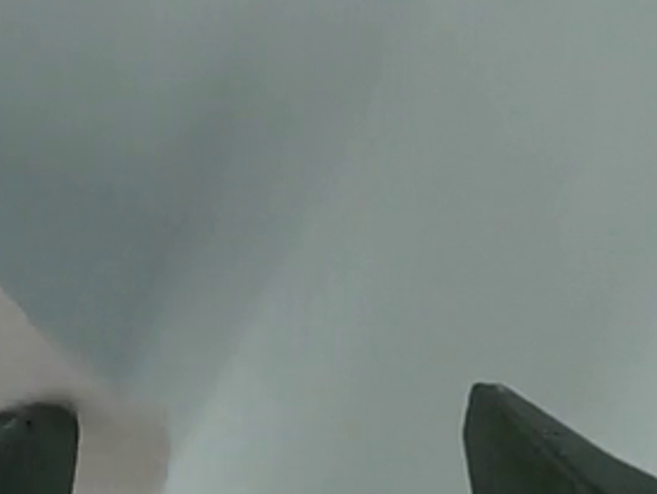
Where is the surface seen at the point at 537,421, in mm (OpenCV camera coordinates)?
(28, 23, 123)

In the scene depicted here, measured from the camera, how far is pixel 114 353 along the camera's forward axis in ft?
0.89

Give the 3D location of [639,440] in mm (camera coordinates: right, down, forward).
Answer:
(106, 67, 320)

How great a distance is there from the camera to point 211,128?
28.3cm

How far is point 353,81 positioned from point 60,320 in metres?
0.12

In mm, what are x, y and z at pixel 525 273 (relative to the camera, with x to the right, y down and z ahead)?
(65, 9, 310)

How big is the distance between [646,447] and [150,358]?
173 mm

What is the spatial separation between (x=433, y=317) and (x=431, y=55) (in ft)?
0.28

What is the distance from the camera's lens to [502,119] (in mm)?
309

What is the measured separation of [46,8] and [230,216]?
0.08 meters

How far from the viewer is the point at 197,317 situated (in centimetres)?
27.9

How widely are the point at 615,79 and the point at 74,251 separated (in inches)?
7.42

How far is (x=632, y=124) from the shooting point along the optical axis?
0.32 meters

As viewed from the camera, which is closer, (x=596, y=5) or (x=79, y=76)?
(x=79, y=76)

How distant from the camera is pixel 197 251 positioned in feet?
0.92

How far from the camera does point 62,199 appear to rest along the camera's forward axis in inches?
10.62

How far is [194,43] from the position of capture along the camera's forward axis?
28.2cm

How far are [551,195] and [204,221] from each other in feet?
0.38

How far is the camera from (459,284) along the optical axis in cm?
30.3
